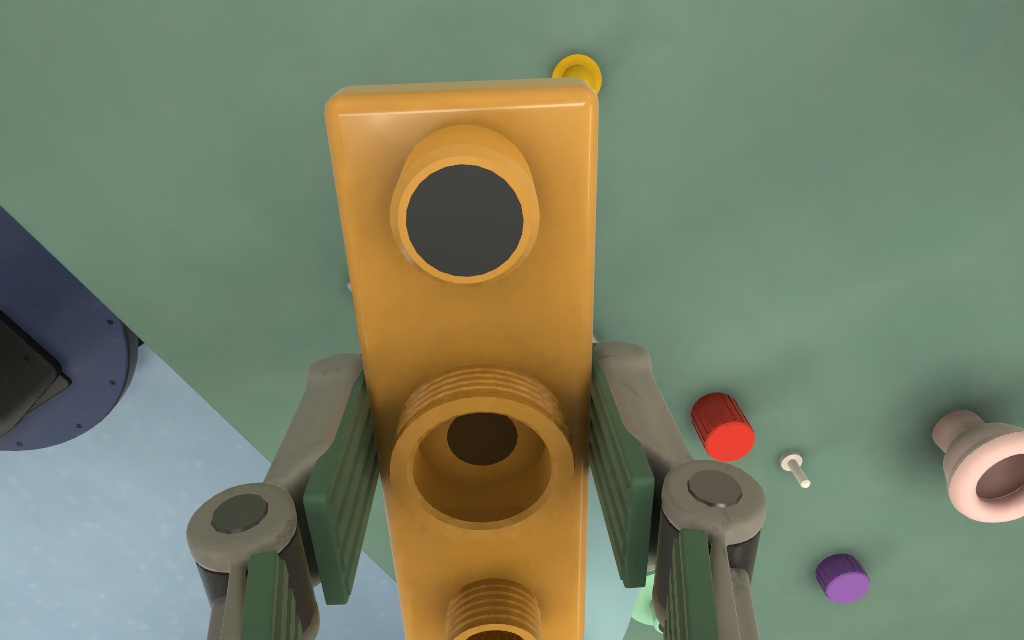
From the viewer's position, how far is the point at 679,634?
0.269 feet

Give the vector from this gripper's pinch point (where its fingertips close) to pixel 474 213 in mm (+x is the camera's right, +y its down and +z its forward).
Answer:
(0, -38, -37)

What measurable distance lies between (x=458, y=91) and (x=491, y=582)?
0.345ft

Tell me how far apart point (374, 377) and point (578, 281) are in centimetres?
4.2

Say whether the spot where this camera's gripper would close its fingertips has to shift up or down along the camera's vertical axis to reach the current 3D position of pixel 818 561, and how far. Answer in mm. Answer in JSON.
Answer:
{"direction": "down", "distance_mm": 152}

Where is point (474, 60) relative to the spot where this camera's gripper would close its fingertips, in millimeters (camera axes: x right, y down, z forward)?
(-12, -147, 187)

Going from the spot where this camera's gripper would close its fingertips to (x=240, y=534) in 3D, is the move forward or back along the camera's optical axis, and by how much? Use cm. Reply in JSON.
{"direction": "back", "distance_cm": 4.1}

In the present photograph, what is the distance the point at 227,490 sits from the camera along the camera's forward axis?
0.10 metres

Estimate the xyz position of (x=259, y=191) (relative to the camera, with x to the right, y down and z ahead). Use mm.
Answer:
(-130, -66, 345)

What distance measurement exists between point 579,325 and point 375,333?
37 mm

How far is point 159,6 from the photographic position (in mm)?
305

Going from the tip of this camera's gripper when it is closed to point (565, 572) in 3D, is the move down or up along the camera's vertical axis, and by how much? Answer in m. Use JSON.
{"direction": "down", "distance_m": 0.034}

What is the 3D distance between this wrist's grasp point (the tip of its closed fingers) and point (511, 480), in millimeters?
13

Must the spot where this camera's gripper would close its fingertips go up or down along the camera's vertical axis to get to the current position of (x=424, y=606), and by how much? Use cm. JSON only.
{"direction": "down", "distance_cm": 4.4}

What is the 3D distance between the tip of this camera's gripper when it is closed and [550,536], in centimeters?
3.1

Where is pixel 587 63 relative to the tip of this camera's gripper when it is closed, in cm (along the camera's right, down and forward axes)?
(4.2, -14.5, 18.7)

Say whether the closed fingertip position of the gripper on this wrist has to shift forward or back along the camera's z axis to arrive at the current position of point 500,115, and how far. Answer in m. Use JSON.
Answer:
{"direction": "back", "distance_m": 0.029}

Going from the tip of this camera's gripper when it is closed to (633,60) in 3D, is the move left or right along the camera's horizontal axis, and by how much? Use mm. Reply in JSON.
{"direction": "right", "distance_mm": 65}

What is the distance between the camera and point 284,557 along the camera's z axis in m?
0.10

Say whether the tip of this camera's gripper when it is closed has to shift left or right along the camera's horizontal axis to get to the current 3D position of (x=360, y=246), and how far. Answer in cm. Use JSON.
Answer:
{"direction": "left", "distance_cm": 2.0}
